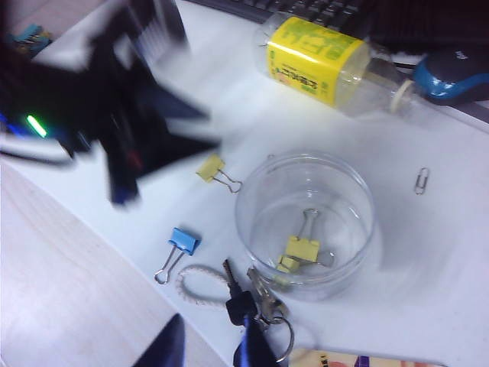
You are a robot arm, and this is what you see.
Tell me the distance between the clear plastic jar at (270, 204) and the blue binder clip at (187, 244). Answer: approximately 83 mm
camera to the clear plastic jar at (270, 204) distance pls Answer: approximately 320 mm
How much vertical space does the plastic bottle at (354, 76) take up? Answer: approximately 58 mm
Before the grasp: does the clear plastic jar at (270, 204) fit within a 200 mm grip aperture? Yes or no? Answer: yes
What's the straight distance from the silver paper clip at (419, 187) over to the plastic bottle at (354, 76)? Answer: approximately 114 mm
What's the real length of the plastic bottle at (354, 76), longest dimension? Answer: approximately 165 mm
